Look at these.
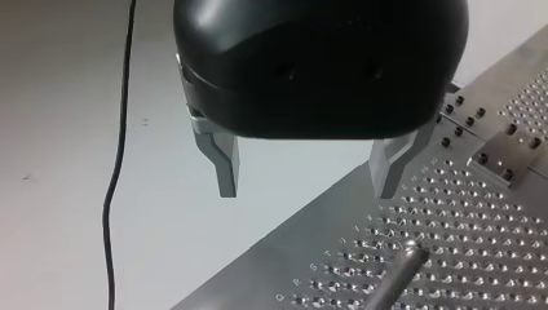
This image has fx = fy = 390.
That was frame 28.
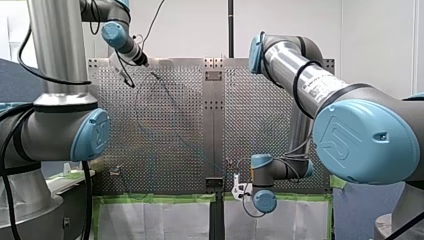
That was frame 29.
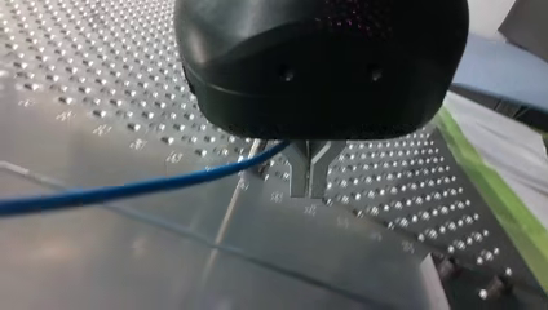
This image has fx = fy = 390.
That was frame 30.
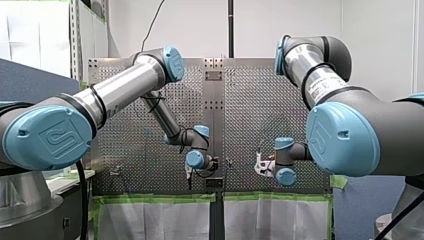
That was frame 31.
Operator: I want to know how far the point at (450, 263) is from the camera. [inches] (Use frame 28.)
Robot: 13.8
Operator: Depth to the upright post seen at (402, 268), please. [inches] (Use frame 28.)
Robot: 7.1
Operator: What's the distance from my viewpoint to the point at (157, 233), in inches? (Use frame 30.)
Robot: 6.3
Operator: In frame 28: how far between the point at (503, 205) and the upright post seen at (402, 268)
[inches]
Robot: 11.2
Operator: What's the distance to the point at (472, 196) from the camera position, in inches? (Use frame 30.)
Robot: 12.9
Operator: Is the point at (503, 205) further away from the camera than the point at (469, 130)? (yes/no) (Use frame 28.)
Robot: No
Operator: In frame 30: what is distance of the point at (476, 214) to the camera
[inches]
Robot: 11.7
